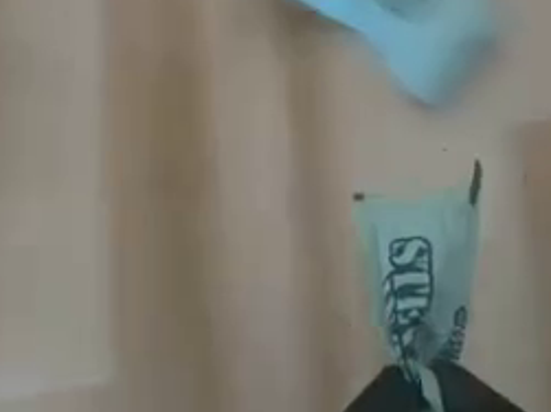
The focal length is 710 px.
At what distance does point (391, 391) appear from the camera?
0.301 ft

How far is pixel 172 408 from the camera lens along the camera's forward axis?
0.146 m

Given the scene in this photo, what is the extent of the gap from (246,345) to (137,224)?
3.8cm

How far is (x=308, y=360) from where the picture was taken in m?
0.136

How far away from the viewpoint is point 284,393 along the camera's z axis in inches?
5.38

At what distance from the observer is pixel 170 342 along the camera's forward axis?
0.150m

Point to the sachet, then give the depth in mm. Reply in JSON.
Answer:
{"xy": [420, 336], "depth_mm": 124}

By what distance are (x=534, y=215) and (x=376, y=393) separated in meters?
0.053

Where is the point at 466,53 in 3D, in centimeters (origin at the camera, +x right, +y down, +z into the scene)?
(3.6, -2.8, 13.4)

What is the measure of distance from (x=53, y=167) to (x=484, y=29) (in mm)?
102

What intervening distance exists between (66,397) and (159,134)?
0.061 metres

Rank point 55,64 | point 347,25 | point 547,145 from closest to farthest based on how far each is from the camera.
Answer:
1. point 547,145
2. point 347,25
3. point 55,64

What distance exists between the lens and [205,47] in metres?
0.164

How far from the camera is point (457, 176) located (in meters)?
0.132

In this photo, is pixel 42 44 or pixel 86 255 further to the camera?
pixel 42 44

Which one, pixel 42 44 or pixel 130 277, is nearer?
pixel 130 277

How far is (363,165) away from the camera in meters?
0.141

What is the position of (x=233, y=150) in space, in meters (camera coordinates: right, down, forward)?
(-0.008, -0.011, 0.155)
